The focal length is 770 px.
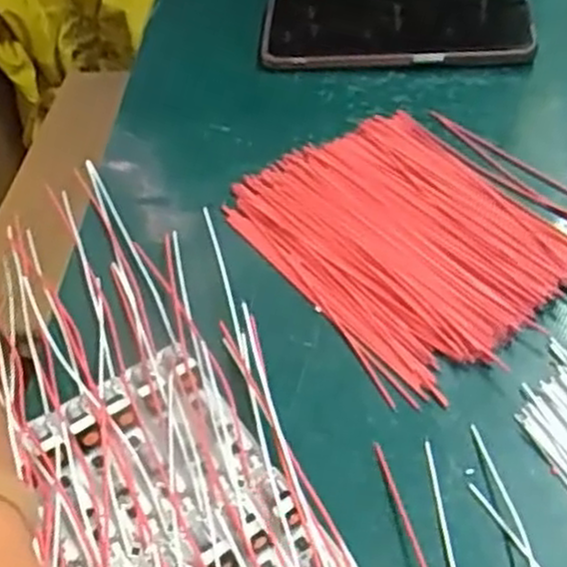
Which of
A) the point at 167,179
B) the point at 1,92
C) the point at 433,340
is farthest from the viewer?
the point at 1,92

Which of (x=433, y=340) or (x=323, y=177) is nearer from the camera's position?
(x=433, y=340)

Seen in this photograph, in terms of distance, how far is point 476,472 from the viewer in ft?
0.951

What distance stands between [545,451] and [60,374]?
0.203 meters

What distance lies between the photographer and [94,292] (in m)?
0.363

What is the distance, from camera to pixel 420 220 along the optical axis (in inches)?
14.62

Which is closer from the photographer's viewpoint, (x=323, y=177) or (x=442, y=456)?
(x=442, y=456)

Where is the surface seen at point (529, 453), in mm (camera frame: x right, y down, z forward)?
(97, 67, 293)

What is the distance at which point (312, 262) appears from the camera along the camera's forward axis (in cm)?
36.9

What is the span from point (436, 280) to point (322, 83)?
6.74 inches

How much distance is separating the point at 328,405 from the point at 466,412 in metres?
0.057

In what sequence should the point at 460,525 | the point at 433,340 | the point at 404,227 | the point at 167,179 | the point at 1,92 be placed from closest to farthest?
the point at 460,525, the point at 433,340, the point at 404,227, the point at 167,179, the point at 1,92

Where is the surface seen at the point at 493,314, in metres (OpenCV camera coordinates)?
(0.092, 0.014, 0.332)

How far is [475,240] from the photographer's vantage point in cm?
36.0

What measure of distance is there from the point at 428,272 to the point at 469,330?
0.124 feet

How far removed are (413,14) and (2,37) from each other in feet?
2.988

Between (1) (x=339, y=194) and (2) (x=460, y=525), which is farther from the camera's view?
(1) (x=339, y=194)

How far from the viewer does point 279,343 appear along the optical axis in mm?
338

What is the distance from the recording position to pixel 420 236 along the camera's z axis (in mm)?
365

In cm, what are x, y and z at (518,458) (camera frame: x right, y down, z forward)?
(9.2, 6.9, 29.2)

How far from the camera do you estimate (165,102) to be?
1.523 feet

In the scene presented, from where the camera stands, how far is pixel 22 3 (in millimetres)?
1458

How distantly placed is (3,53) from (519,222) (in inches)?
47.24
